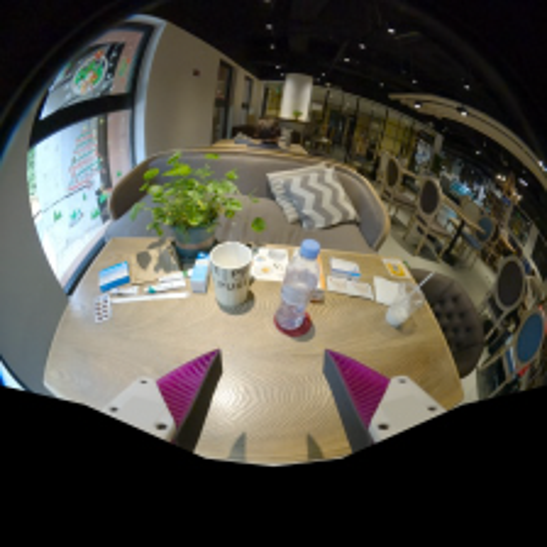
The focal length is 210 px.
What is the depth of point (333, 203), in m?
1.263
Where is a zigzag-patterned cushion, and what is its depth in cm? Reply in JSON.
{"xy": [321, 201], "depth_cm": 124.9}
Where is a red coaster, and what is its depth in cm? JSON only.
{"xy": [306, 323], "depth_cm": 49.4}
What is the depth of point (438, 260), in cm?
227.1
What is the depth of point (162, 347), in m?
0.388
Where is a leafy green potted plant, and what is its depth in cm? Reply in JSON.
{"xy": [191, 203], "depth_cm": 47.8}
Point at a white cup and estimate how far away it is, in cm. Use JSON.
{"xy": [228, 279], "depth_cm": 43.1}
